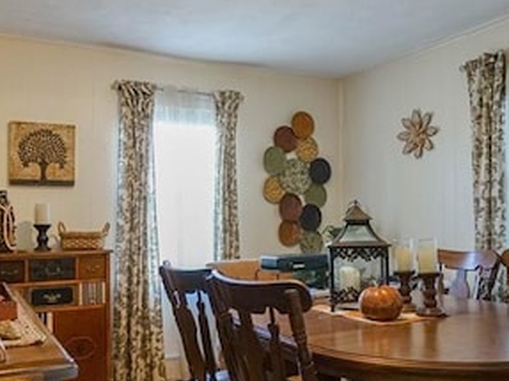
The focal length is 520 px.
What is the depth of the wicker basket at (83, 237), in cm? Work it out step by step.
Edges: (57, 235), (108, 236)
Real span ≈ 33.6 cm
Span in pixels = sqrt((108 - 57)^2 + (236 - 235)^2) = 51 px
Distance from the camera = focal length * real span / span in pixels = 520 * 33.6 / 51 = 342.6 cm
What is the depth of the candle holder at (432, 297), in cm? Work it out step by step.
Edges: (429, 271), (432, 317)
Real span ≈ 19.6 cm
Span in pixels = sqrt((432 - 429)^2 + (317 - 271)^2) = 46 px
Distance from the camera = focal length * real span / span in pixels = 520 * 19.6 / 46 = 221.6 cm
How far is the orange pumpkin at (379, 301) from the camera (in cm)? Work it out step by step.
Edges: (359, 303), (403, 303)
Real span ≈ 17.8 cm
Span in pixels = 403 - 359 = 44 px
Distance from the camera = focal length * real span / span in pixels = 520 * 17.8 / 44 = 210.4 cm
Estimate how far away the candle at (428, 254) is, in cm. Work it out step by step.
Edges: (425, 239), (427, 273)
Real span ≈ 14.2 cm
Span in pixels = sqrt((427 - 425)^2 + (273 - 239)^2) = 34 px
Distance from the camera = focal length * real span / span in pixels = 520 * 14.2 / 34 = 217.2 cm
